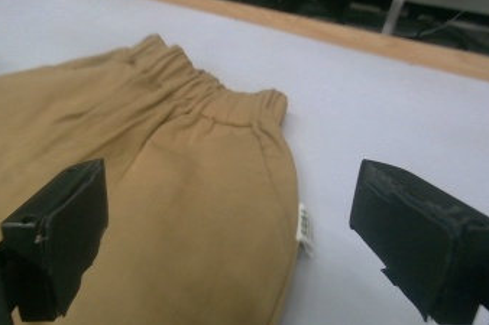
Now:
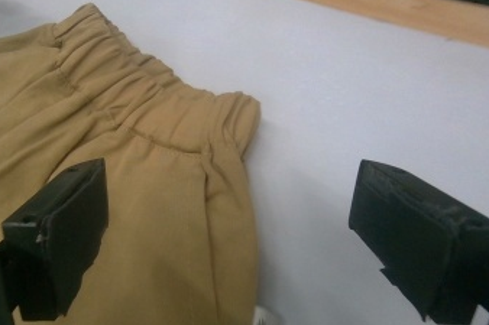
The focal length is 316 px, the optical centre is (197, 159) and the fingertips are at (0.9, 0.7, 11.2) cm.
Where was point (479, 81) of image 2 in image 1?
[433, 90]
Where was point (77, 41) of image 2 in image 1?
[158, 55]
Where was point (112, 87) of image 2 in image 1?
[184, 86]
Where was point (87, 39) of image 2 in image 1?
[168, 54]
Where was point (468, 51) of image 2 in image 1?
[424, 72]
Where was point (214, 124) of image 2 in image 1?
[259, 107]
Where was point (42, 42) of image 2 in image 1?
[119, 60]
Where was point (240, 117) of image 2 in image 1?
[276, 103]
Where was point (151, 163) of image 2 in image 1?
[214, 135]
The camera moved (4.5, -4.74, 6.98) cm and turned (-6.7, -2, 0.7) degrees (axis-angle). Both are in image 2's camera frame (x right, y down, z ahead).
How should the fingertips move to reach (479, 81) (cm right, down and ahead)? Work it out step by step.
Same point in image 1: (433, 90)
Lens distortion: small
Without the rotation = (433, 90) rotated by (6.7, 2, -0.7) degrees = (458, 44)
Parallax in y = 44 - 81 = -37 px
Pixels from centre = 44 - 159 = -115 px
Depth = (focal length * move down - pixels from centre * move ahead) / parallax = (316 * (-4.74) - (-115) * 6.98) / (-37) = (-1497.84 - (-802.7)) / (-37) = -695.14 / (-37) = 18.8 cm
Right of the camera ~ 17.0 cm
Down from the camera ~ -4.7 cm
Offset = (right, down, depth) - fingertips = (17.0, -4.7, 18.8) - (0.9, 0.7, 11.2) = (16.1, -5.4, 7.6) cm
Between the fingers? no
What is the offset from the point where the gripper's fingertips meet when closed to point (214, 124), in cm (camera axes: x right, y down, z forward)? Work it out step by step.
Same point in image 1: (259, 107)
Lens distortion: small
Without the rotation = (259, 107) rotated by (6.7, 2, -0.7) degrees = (271, 67)
Parallax in x = 271 - 214 = 57 px
Pixels from centre = 271 - 197 = 74 px
Depth = (focal length * move right - pixels from centre * move ahead) / parallax = (316 * 4.5 - 74 * 6.98) / 57 = (1422 - 516.52) / 57 = 905.48 / 57 = 15.9 cm
Right of the camera = (x - centre x) * depth / focal length = (214 - 197) * 15.9 / 316 = 0.9 cm
Down from the camera = (y - centre y) * depth / focal length = (124 - 159) * 15.9 / 316 = -1.8 cm
Offset = (right, down, depth) - fingertips = (0.9, -1.8, 15.9) - (0.9, 0.7, 11.2) = (0.0, -2.5, 4.7) cm
Between the fingers? no
